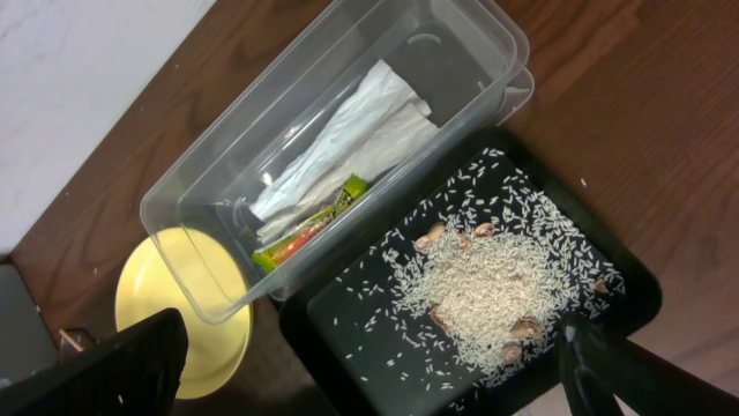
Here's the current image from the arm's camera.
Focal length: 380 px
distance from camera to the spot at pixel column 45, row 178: 470 mm
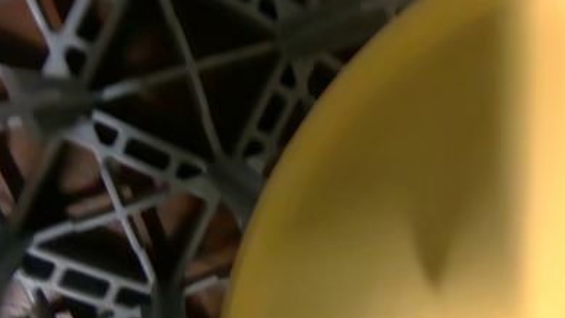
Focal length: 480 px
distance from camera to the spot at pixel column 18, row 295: 164 mm
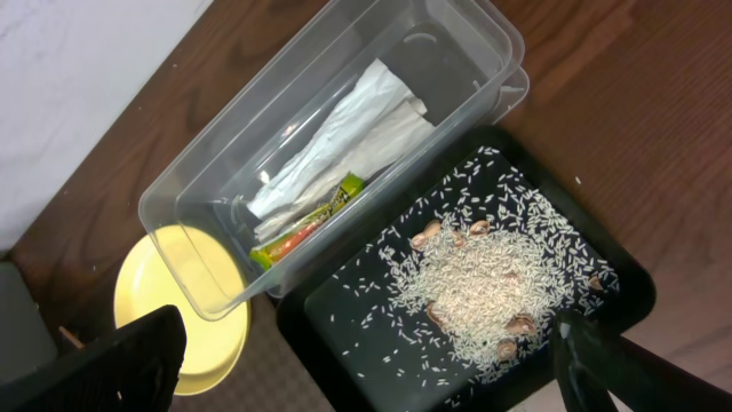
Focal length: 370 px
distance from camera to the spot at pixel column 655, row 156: 294 mm
